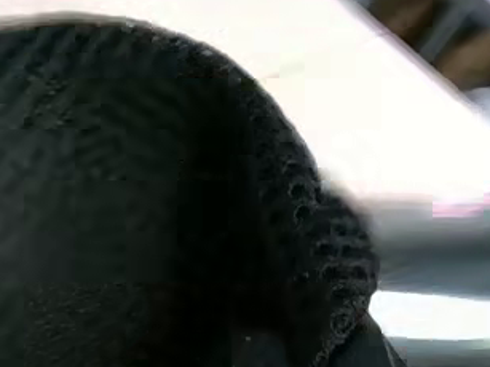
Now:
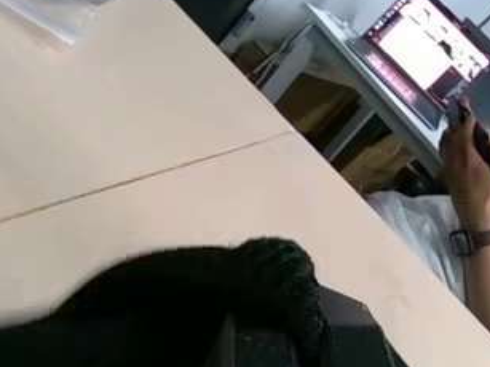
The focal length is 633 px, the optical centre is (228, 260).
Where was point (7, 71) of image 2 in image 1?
[105, 4]
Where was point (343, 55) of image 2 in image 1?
out of view
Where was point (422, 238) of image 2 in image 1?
out of view
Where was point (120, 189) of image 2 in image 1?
hidden
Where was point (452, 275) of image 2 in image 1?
out of view
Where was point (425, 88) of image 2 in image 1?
out of view
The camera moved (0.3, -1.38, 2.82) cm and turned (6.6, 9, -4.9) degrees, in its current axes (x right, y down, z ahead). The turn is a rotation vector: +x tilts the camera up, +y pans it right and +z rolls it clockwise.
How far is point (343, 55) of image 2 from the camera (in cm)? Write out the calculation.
Same point in image 1: out of view, so can't triangulate
Depth by eye ~ 142.1 cm
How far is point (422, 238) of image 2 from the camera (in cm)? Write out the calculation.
Same point in image 1: out of view, so can't triangulate
Depth by eye ~ 94.1 cm
